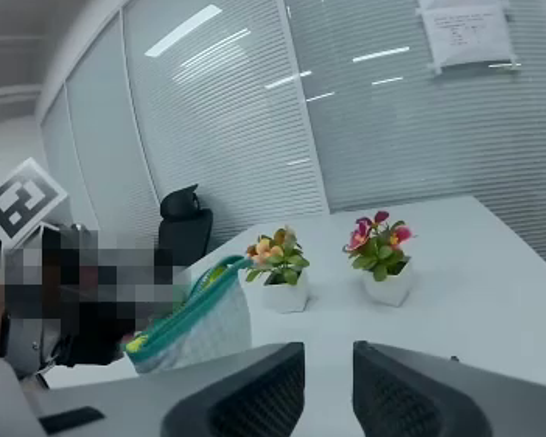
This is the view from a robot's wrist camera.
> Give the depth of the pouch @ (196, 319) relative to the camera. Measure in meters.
0.18
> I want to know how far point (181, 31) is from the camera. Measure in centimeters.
109
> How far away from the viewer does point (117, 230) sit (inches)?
77
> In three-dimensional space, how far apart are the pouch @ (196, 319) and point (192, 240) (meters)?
1.04
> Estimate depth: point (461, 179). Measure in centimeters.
71
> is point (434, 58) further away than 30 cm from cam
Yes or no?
yes
